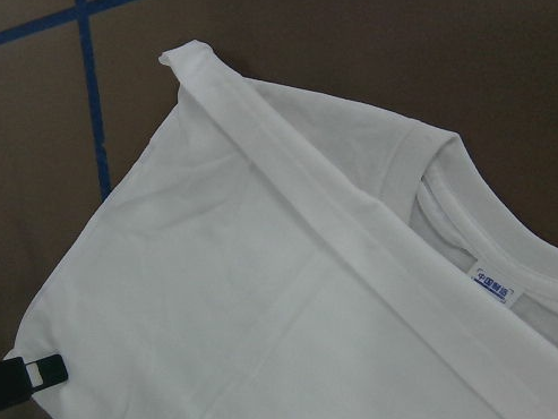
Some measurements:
### how about point (448,301), is it farther than 0.15 meters from the camera
Answer yes or no.
yes

### Checking: how far is point (248,35) from my camera right now? Round it.
0.35 meters

### For point (423,373) and point (0,148), which is farther from the camera?
point (0,148)

### How far away does point (241,96) sit from the point where this was shot? Round it.
0.33 meters

